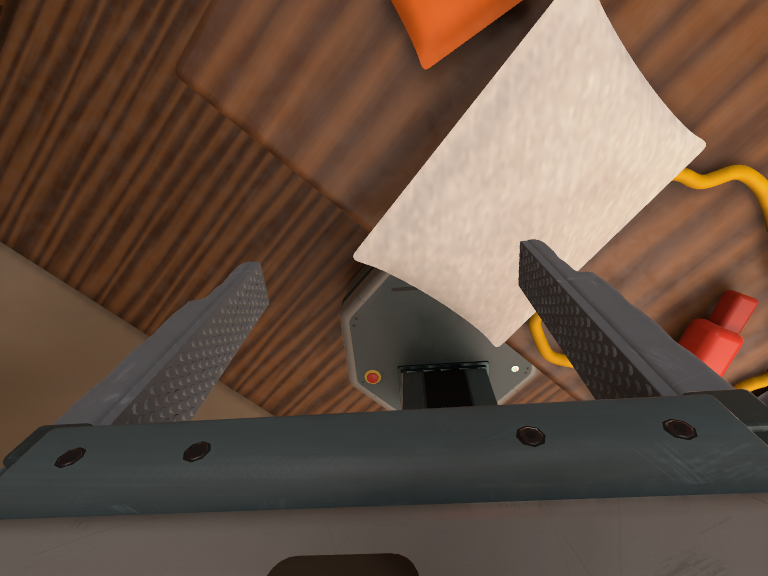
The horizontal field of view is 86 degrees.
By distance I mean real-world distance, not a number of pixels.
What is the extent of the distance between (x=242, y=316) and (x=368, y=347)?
974 millimetres

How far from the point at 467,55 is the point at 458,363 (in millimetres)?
858

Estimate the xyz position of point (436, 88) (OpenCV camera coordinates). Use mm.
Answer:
(56, -214, 440)

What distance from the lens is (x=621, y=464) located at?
2.45 inches

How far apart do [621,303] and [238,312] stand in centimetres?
14.6

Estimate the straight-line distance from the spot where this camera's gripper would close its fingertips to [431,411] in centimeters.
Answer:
13.5

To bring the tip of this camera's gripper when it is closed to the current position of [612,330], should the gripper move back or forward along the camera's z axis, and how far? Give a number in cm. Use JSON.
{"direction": "back", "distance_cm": 9.1}

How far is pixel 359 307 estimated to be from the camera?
1095mm

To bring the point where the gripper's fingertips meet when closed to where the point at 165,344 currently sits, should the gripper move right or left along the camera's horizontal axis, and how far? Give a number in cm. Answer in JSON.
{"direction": "left", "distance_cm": 7.4}

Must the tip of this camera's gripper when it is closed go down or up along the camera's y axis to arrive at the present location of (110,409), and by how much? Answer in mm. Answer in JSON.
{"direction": "down", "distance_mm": 39}

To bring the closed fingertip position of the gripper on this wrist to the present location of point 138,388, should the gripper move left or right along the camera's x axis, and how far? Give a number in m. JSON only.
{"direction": "left", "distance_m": 0.071}

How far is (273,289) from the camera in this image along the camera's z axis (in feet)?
4.49

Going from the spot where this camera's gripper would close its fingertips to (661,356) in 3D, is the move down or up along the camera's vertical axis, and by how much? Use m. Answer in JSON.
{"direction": "down", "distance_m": 0.025}

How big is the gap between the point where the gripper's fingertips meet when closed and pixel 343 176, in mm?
303

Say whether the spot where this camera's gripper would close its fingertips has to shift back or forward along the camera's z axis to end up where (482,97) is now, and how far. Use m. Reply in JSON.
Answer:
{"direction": "forward", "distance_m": 0.164}

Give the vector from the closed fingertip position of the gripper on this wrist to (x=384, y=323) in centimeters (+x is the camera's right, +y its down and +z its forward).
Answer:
(-0.1, 10.4, 90.2)

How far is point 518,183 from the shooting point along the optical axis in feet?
1.28

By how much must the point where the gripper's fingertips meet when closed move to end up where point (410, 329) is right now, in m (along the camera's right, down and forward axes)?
(0.069, 0.120, 0.906)

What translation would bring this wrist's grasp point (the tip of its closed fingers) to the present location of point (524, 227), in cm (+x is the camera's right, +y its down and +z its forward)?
(13.9, -5.4, 20.5)

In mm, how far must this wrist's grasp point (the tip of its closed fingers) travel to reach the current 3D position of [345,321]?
917
